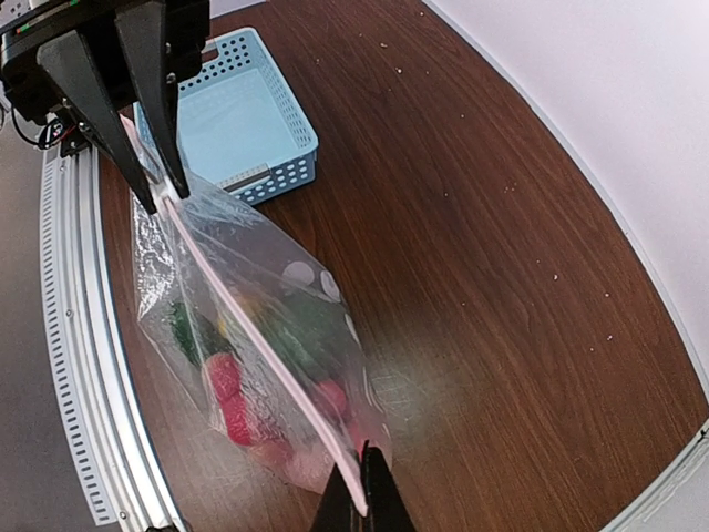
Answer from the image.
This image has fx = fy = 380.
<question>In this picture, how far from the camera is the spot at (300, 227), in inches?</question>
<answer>Approx. 18.1 inches</answer>
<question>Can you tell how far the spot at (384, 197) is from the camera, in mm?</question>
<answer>Approx. 477 millimetres</answer>
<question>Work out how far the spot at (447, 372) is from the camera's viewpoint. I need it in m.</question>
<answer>Approx. 0.398 metres</answer>
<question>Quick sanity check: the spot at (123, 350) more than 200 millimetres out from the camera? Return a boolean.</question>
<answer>True</answer>
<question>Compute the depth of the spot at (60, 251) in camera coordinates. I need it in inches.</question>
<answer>Approx. 17.2 inches</answer>
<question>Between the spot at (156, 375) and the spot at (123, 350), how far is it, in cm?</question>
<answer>Approx. 6.0 centimetres</answer>
